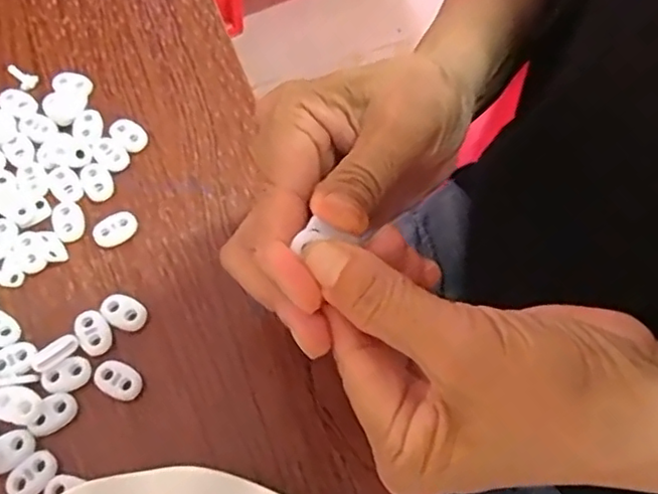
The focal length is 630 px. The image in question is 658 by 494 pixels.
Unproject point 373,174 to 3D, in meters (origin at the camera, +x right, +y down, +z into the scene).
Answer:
(0.015, -0.025, 0.225)

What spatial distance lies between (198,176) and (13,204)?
0.097m

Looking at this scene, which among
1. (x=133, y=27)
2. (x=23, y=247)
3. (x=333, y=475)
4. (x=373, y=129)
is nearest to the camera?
(x=373, y=129)

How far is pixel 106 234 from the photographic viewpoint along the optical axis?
0.320m

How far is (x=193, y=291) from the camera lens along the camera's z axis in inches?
12.45

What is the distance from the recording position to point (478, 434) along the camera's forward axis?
7.09 inches

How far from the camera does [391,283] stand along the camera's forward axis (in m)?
0.189

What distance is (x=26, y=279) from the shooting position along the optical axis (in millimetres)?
311

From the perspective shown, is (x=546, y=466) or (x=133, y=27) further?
(x=133, y=27)

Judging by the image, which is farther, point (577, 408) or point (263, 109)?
point (263, 109)

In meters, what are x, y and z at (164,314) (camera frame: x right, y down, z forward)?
(-0.082, 0.034, 0.309)

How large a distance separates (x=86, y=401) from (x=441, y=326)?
7.41 inches

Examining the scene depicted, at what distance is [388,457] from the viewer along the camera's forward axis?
199 mm

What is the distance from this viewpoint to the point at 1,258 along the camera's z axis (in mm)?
313

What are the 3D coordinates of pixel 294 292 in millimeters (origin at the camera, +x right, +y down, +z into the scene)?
(-11, 15, 203)

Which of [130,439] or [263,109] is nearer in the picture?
[263,109]

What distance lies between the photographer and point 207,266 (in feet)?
1.057

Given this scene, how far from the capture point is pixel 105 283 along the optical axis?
1.028 ft

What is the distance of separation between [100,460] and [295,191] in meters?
0.157

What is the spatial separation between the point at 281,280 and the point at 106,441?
139 mm

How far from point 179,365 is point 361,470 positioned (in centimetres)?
9.7

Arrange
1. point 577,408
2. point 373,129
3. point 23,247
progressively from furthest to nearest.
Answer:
point 23,247, point 373,129, point 577,408

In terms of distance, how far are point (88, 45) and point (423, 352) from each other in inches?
12.26
